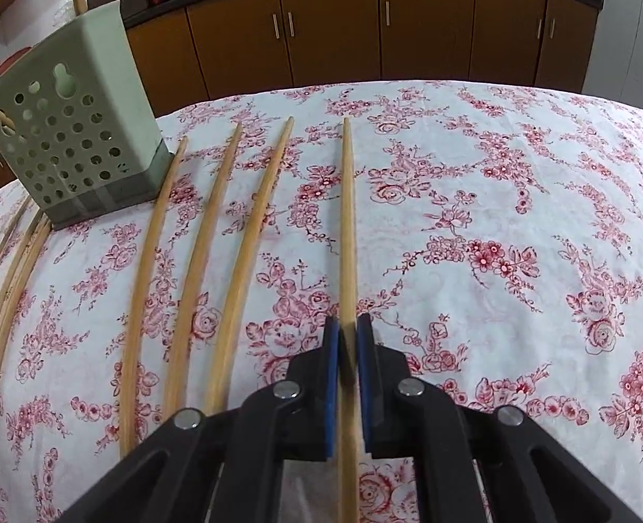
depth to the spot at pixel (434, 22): 979 mm
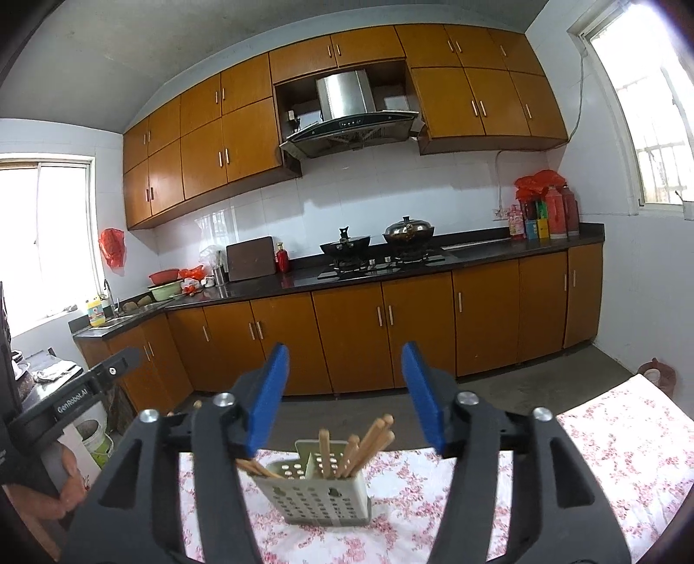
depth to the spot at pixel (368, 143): 1678 mm
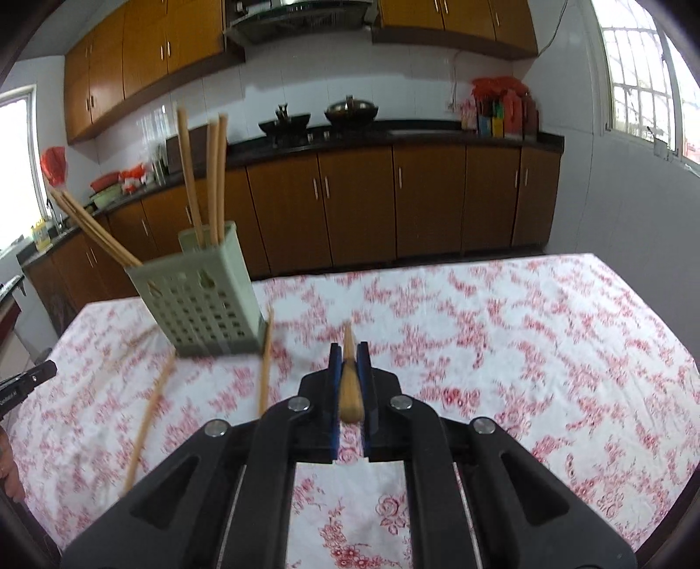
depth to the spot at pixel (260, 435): 61 mm
